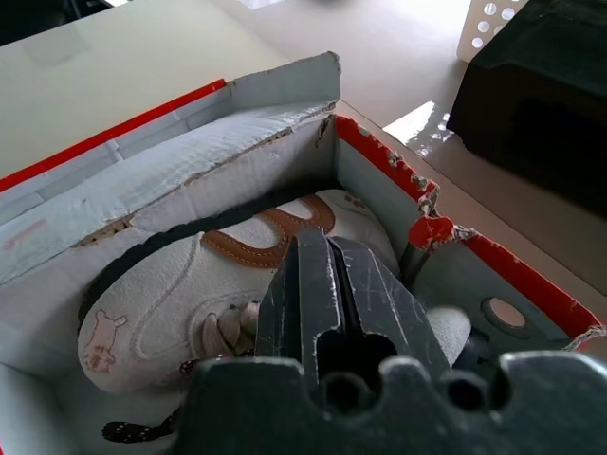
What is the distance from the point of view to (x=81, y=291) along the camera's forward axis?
157 mm

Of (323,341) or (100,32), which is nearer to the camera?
(323,341)

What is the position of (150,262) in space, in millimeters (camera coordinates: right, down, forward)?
(-61, 14, 153)

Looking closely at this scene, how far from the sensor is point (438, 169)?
27.4 centimetres

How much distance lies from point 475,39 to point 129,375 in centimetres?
36.0

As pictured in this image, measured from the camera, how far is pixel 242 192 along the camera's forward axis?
0.182 metres

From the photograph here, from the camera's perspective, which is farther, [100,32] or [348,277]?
[100,32]

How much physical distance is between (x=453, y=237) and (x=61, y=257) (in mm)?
150

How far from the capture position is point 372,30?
38.5 centimetres

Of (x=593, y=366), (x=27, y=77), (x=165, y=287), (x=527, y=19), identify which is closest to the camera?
(x=593, y=366)

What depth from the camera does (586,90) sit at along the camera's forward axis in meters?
0.206

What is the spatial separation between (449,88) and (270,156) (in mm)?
225

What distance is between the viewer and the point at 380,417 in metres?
0.053

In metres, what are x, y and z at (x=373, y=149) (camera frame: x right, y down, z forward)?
(0.036, -0.037, 0.179)

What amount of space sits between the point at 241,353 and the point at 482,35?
1.065ft

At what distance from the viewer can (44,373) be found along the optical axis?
17.3 cm

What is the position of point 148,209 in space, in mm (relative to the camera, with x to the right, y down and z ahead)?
(-61, -7, 152)

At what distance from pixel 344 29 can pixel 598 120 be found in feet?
0.854

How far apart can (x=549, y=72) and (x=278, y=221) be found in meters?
0.184

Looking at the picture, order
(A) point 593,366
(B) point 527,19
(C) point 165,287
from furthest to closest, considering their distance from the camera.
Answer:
(B) point 527,19, (C) point 165,287, (A) point 593,366

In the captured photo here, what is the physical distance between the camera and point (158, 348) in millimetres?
151

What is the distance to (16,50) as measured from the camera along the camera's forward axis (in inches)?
15.33
